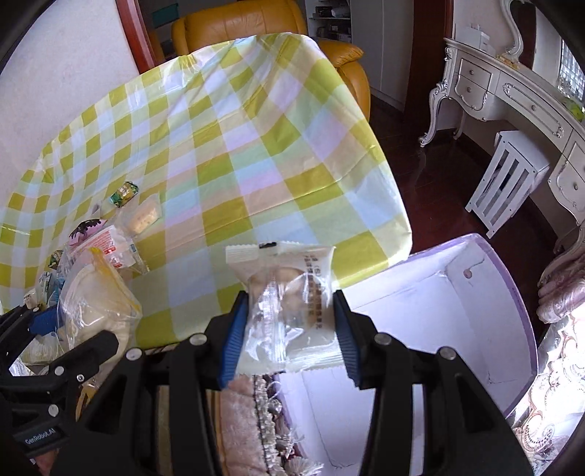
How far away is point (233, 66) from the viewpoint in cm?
40.1

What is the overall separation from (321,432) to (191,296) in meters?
0.235

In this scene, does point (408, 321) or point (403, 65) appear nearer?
point (408, 321)

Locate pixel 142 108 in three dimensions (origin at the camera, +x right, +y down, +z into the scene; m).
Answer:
(-0.400, -0.355, 0.424)

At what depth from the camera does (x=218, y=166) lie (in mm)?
315

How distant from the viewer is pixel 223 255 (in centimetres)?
23.3

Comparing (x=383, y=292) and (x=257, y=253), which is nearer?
(x=257, y=253)

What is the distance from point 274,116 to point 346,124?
0.444ft

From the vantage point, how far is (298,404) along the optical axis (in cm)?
21.2

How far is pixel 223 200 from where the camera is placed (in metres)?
0.276

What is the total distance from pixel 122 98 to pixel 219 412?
71.3cm

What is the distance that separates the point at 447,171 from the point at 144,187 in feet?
4.878

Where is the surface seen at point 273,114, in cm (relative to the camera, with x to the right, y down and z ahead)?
(-2.9, -20.4, 32.0)

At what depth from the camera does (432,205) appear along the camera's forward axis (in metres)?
0.978

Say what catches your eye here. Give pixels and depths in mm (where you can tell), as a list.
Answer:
- yellow armchair (255, 26)
- small white-wrapped pastry packet (285, 311): 102 mm

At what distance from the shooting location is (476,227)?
871 mm

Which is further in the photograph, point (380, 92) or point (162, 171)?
point (380, 92)

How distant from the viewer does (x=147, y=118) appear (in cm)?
42.5
